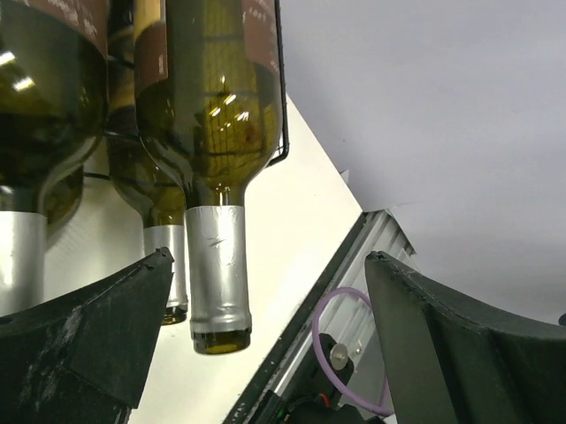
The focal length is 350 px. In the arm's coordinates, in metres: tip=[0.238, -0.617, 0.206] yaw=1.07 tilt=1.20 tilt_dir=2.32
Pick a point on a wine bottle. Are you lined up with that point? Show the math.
Wine bottle: at (217, 124)
Where the gripper would land if lowered straight down: (247, 262)
Gap right in the image ≈ -0.026 m
Gap up in the image ≈ 0.056 m
Image right, in the arm's axes = (cos(yaw), sin(yaw)) = (cos(1.07), sin(1.07)) = (0.480, 0.877)
Image up, in the arm's axes = (-sin(yaw), cos(yaw)) = (-0.877, 0.480)
Move = gap right · image right + gap up · image up = -0.026 · (0.480, 0.877) + 0.056 · (-0.877, 0.480) = (-0.062, 0.004) m
Goal = tip + move = (0.238, -0.617) + (-0.062, 0.004) = (0.176, -0.613) m
Distance to move = √((-0.062)² + 0.004²) = 0.062 m
Lined up (within 0.02 m)? 0.062 ≥ 0.02, so no
